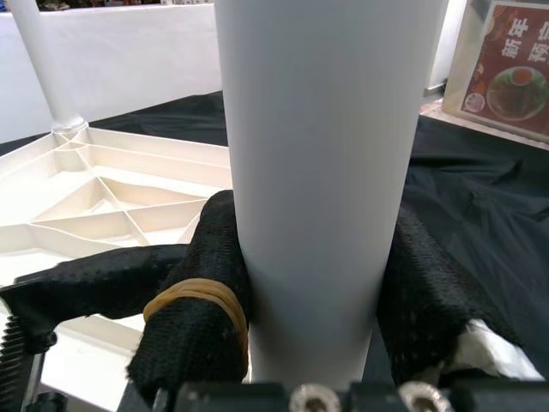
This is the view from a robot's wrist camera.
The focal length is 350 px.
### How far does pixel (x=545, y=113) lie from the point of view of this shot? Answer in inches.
21.6 in

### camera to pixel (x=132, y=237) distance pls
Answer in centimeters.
34.6 cm

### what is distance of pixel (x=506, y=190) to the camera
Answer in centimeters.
41.5 cm

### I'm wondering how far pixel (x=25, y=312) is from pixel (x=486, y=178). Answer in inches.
19.0 in

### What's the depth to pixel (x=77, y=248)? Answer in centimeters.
31.6 cm

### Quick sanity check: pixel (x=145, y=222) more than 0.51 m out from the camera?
No

